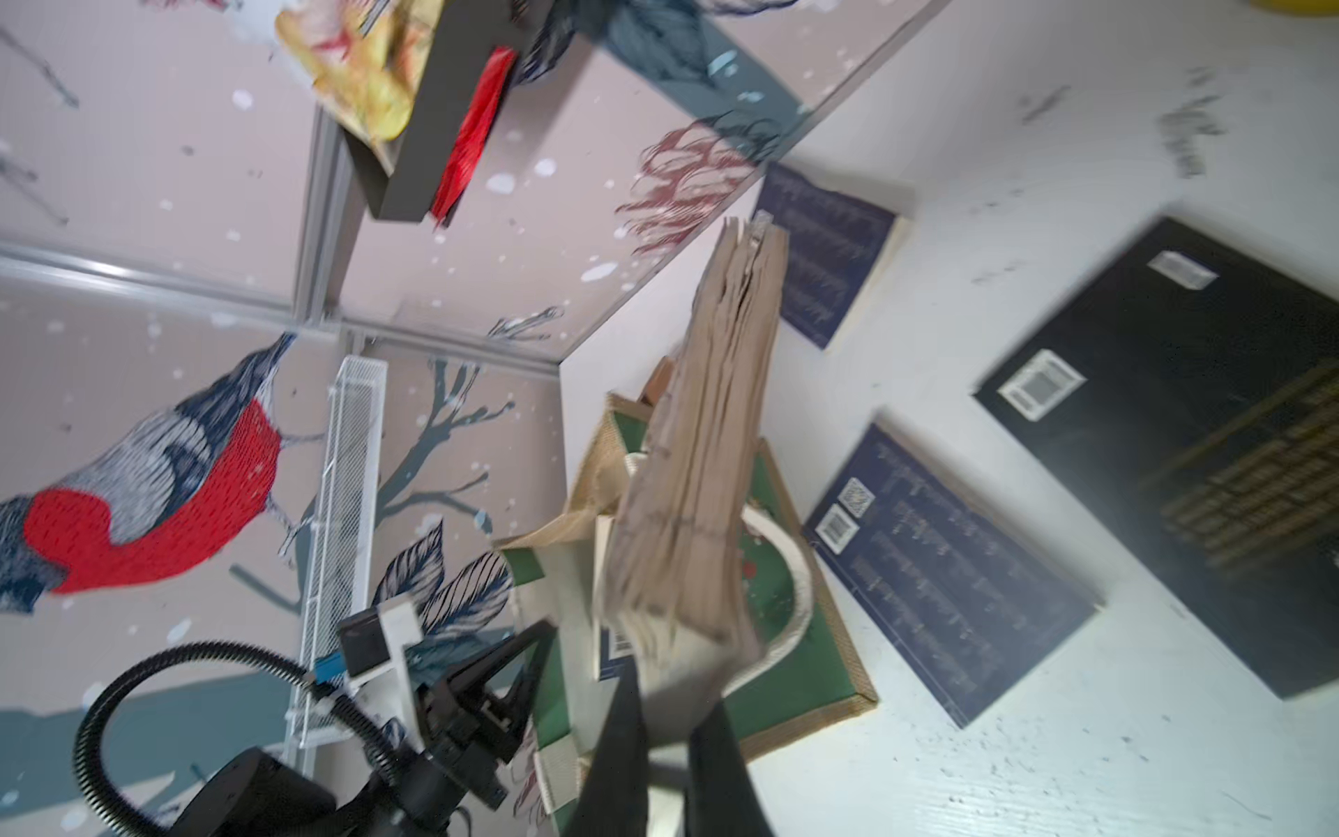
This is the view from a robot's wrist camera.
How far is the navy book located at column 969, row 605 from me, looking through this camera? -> Roughly 0.348 m.
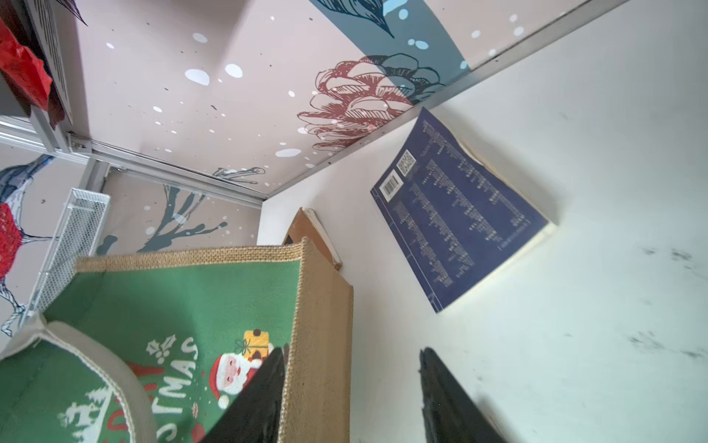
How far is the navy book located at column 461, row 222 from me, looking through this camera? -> Roughly 0.251 m.
